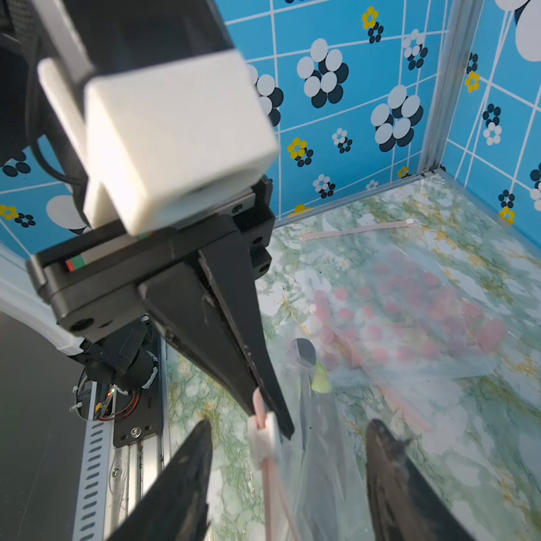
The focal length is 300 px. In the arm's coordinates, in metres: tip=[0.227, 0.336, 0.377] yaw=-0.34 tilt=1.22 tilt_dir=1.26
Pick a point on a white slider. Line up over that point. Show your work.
White slider: pixel (262, 437)
Going straight down, the gripper lands at: (288, 461)
Offset right in the image ≈ -0.010 m
Offset up in the image ≈ 0.007 m
Image right, in the arm's axes = (cos(yaw), sin(yaw)) = (cos(-0.34), sin(-0.34)) = (0.943, -0.333)
Image up, in the arm's axes = (-sin(yaw), cos(yaw)) = (0.333, 0.943)
Move = offset right × image right + offset up × image up = -0.010 × (0.943, -0.333) + 0.007 × (0.333, 0.943) = (-0.007, 0.010) m
Goal = tip + move = (0.227, 0.336) + (-0.007, 0.010) = (0.220, 0.346) m
Distance to move = √((-0.007)² + 0.010²) = 0.012 m
Lined up to begin with (within 0.02 m)? 0.012 < 0.02, so yes
